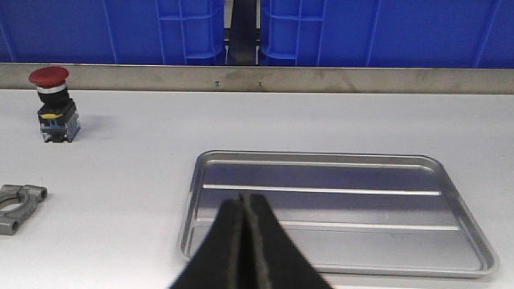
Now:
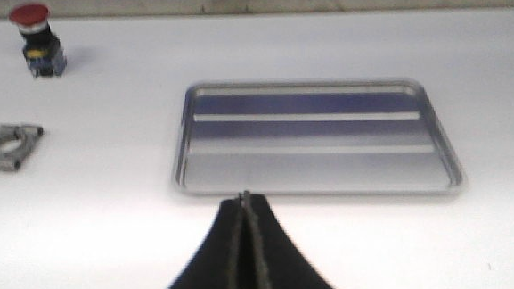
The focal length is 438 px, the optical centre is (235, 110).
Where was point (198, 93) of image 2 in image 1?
[208, 161]
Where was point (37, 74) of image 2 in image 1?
[49, 140]
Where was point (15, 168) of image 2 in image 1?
[12, 230]
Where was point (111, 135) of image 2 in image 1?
[116, 200]
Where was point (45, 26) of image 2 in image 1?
[64, 87]
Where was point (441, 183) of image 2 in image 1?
[471, 266]
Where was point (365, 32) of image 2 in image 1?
[379, 111]
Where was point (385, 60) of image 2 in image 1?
[400, 137]
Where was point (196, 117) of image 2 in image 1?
[205, 185]
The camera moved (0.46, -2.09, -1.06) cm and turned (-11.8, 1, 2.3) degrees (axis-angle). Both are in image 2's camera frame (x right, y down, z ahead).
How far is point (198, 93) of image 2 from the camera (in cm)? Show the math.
Match in image 1: (208, 161)
Lens distortion: small
With the camera's turn undone = (208, 161) rotated by (11.8, -1, -2.3) degrees = (201, 72)
Disparity in y = 72 - 93 = -21 px
Pixels from centre = 72 - 110 = -38 px
Depth = (focal length * move down - pixels from centre * move ahead) / disparity = (438 * (-2.09) - (-38) * (-1.06)) / (-21) = (-915.42 - 40.28) / (-21) = -955.7 / (-21) = 45.5 cm
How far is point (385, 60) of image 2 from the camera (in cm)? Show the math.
Match in image 1: (400, 137)
Lens distortion: small
With the camera's turn undone = (400, 137) rotated by (11.8, -1, -2.3) degrees = (392, 40)
Disparity in y = 40 - 60 = -20 px
Pixels from centre = 40 - 110 = -70 px
Depth = (focal length * move down - pixels from centre * move ahead) / disparity = (438 * (-2.09) - (-70) * (-1.06)) / (-20) = (-915.42 - 74.2) / (-20) = -989.62 / (-20) = 49.5 cm
